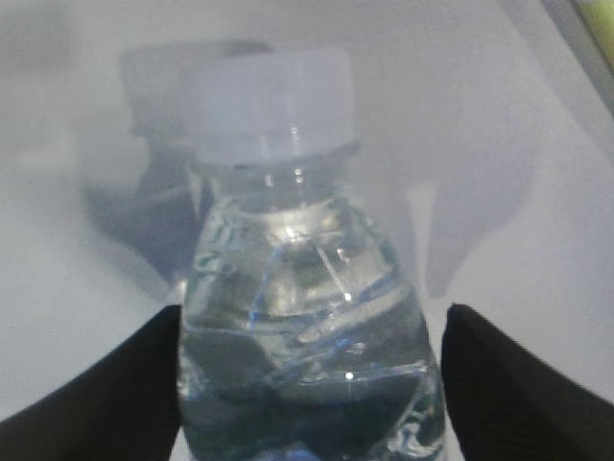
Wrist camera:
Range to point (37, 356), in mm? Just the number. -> 139
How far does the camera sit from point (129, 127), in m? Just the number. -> 0.118
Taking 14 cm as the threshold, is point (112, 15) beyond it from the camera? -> no
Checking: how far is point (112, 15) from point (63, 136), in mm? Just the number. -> 32
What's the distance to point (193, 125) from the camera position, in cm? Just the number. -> 11.9
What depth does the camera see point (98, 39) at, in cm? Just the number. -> 11.1
